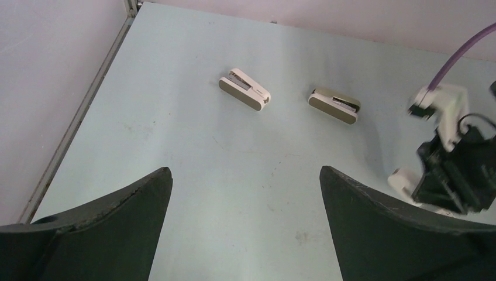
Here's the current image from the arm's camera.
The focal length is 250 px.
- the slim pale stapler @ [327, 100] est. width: 0.05 meters
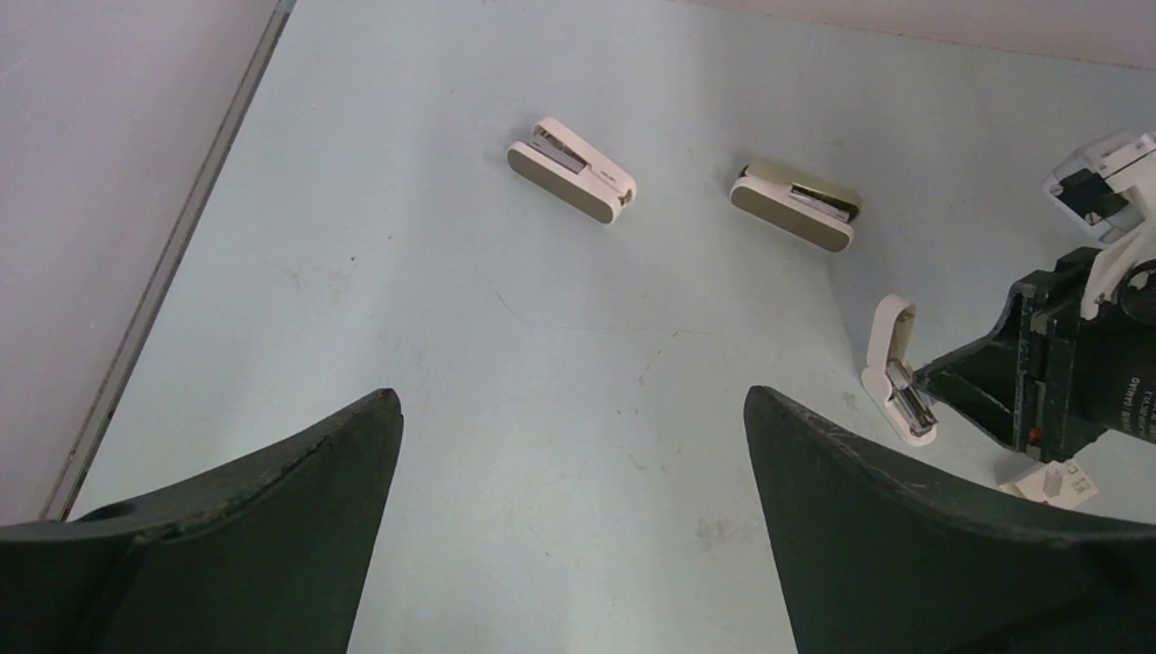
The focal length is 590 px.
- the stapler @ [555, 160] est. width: 0.05 meters
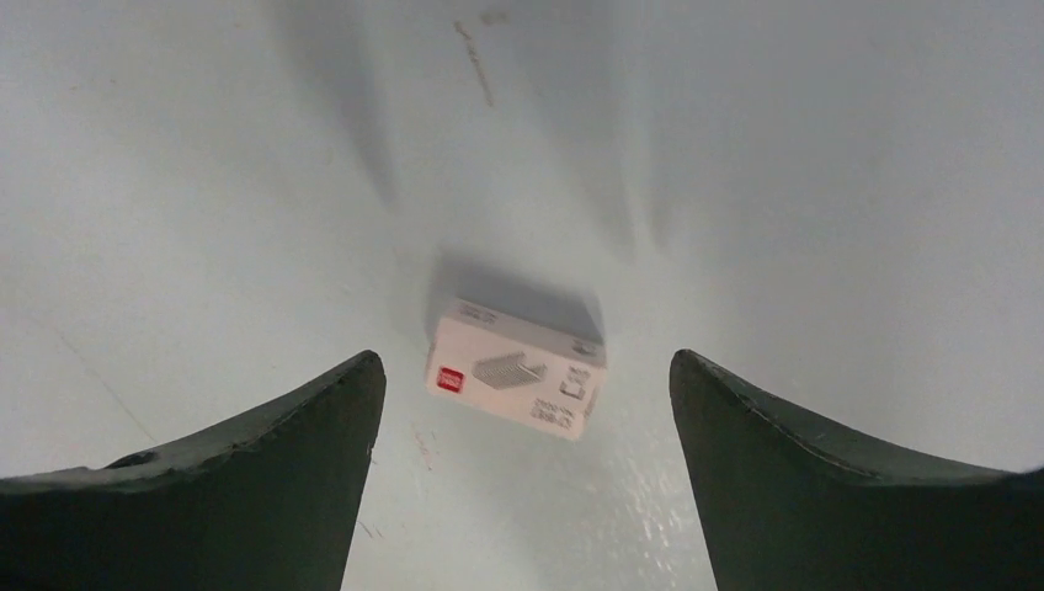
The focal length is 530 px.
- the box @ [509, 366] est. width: 0.03 meters
